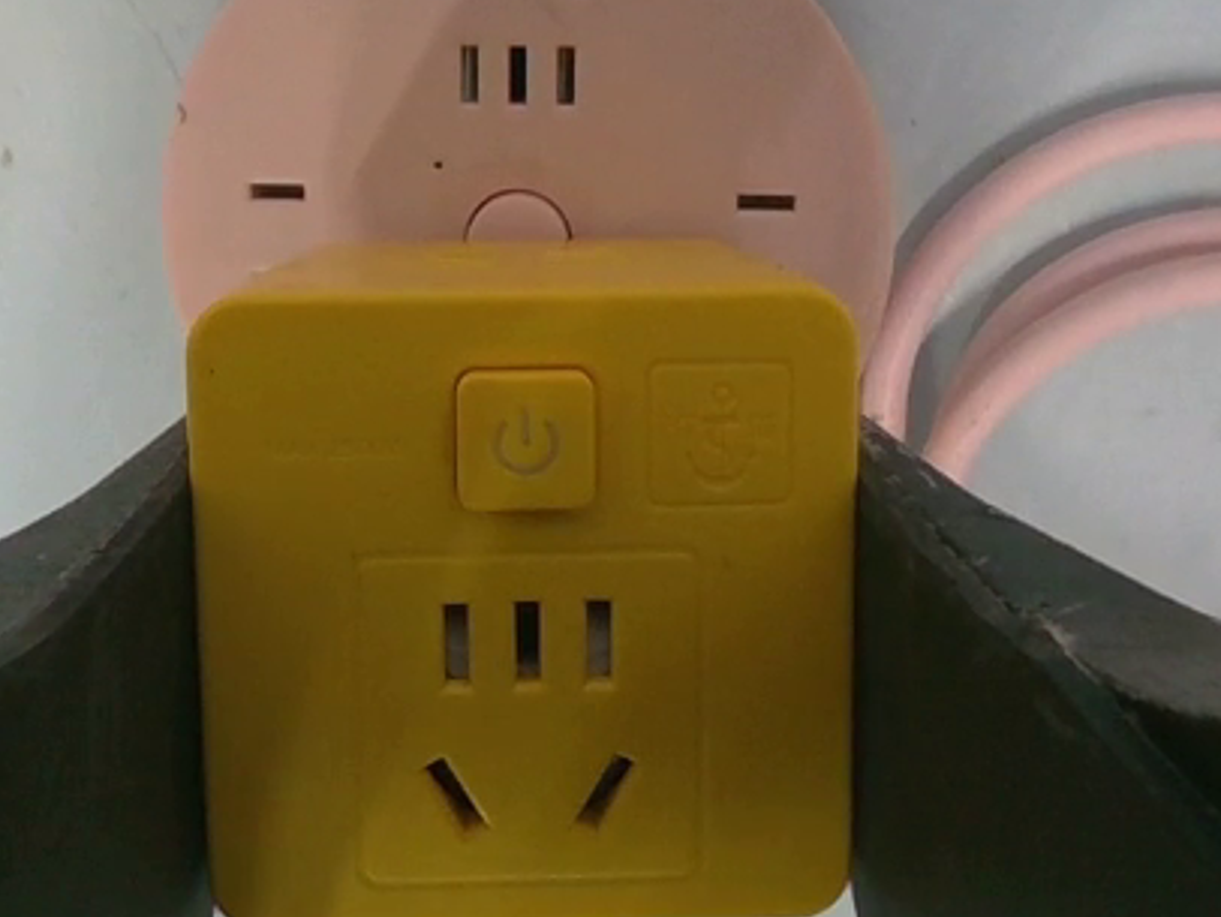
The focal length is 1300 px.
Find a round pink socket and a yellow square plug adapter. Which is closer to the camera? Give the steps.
Round pink socket: pixel (518, 61), depth ≈ 16.7 cm
Yellow square plug adapter: pixel (527, 434), depth ≈ 10.7 cm
Depths: 10.7 < 16.7
Closer to the camera: yellow square plug adapter
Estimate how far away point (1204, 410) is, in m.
0.20
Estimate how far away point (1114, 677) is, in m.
0.07
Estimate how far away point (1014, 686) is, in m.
0.08
